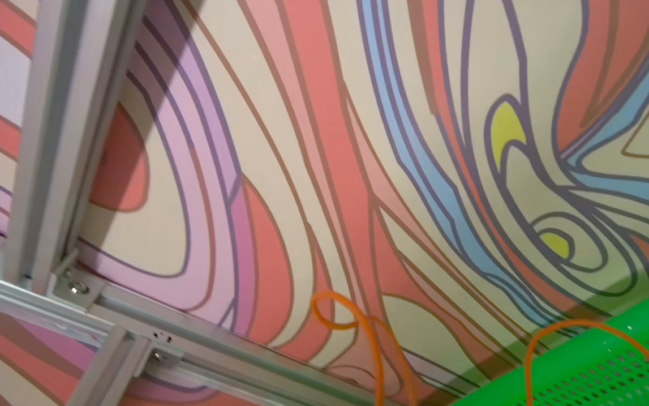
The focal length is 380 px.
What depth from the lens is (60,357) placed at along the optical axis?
0.329 meters

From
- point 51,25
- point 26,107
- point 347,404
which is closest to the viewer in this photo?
point 51,25

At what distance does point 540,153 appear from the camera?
0.242 metres

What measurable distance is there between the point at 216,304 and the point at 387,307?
15.8 centimetres

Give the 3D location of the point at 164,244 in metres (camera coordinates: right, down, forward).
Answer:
(-0.128, 0.033, 0.327)

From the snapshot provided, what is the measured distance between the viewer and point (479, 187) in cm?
26.3

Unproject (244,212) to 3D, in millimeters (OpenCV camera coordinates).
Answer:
(-59, 7, 301)

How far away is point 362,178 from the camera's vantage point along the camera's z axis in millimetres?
272

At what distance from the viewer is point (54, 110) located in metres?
0.228

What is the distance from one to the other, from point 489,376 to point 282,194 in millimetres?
285

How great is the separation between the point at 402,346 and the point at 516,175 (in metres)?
0.202

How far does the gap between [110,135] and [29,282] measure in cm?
13.8

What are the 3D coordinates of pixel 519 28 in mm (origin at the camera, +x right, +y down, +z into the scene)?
(111, -92, 206)

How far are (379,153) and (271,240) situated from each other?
0.115 meters

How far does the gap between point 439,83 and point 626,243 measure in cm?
19.3

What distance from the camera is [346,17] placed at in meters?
0.217

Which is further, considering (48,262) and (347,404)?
(347,404)

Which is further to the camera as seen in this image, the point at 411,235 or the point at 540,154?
the point at 411,235

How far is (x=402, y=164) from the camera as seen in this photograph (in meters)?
0.262

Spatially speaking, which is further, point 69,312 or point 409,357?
point 409,357

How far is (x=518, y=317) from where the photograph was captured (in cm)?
32.6

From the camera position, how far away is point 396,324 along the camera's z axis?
1.161 ft

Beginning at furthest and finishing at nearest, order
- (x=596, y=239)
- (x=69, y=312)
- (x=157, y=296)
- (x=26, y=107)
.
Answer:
(x=157, y=296), (x=69, y=312), (x=596, y=239), (x=26, y=107)
